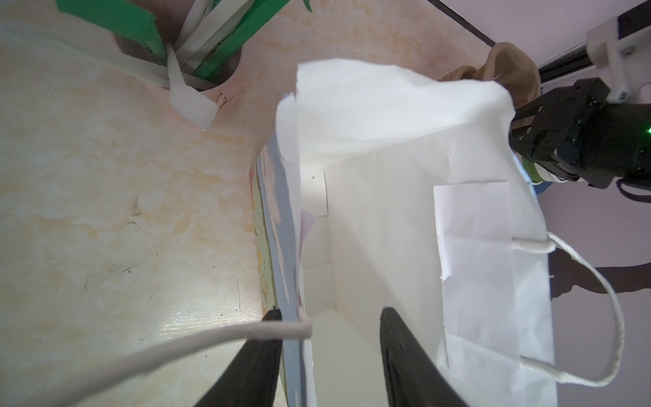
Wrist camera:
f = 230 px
point 234,27 distance from lens - 18.5 cm
distance between point 58,276 and point 511,222 - 40.0 cm
depth at point 112,299 - 25.1 cm
point 139,273 distance to camera - 26.1 cm
point 205,266–point 109,77 distance - 22.8 cm
farther item, point 205,266 vs point 511,222 - point 205,266
estimated depth of point 58,276 - 23.3 cm
viewer distance to point 109,77 - 25.2 cm
